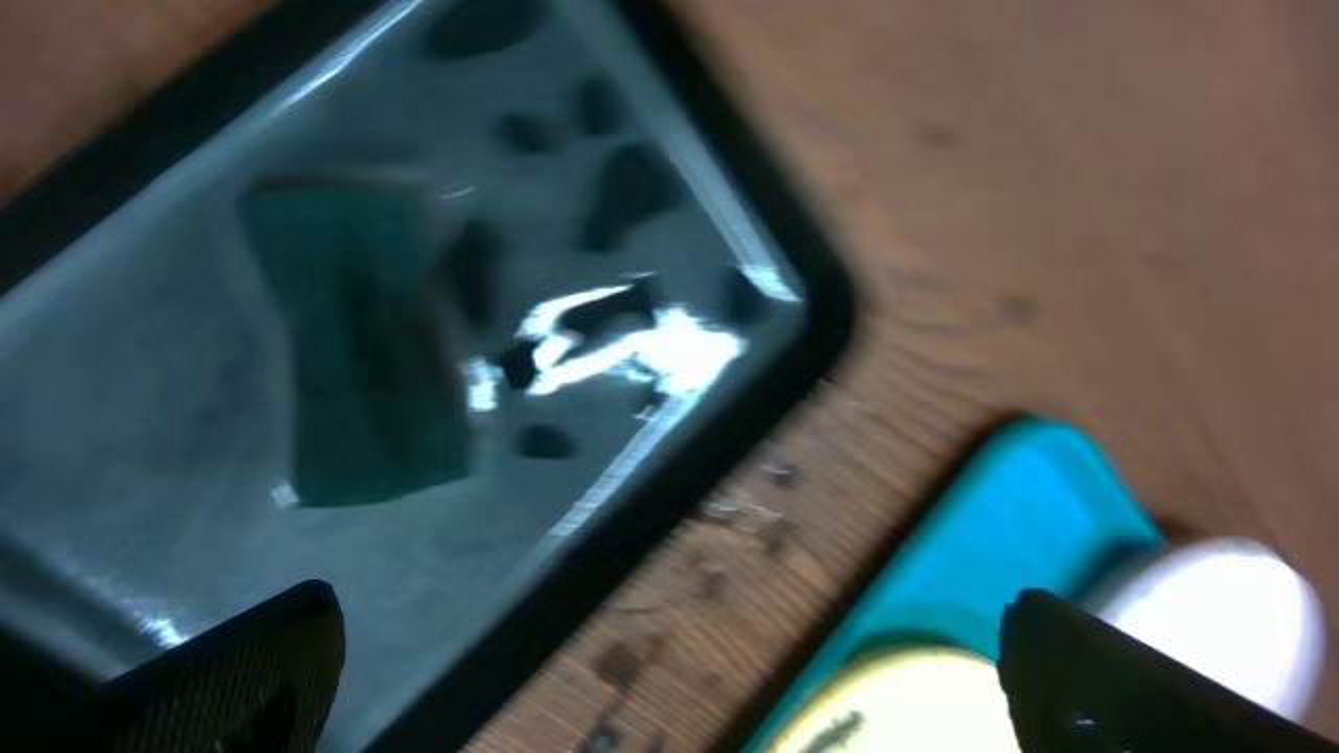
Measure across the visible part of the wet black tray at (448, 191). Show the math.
True span ≈ 20.9 cm
Opposite edges: (165, 90), (566, 634)
Apparent span = √((566 − 165)² + (634 − 90)²) = 676 px
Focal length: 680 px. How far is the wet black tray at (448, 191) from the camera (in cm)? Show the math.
Distance from the camera = focal length × true span / apparent span = 680 × 20.9 / 676 = 21.0 cm
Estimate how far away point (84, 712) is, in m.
0.060
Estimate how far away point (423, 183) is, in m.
0.210
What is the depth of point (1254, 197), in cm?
35.7
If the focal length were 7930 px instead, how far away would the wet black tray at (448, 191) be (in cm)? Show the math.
Distance from the camera = focal length × true span / apparent span = 7930 × 20.9 / 676 = 245.2 cm
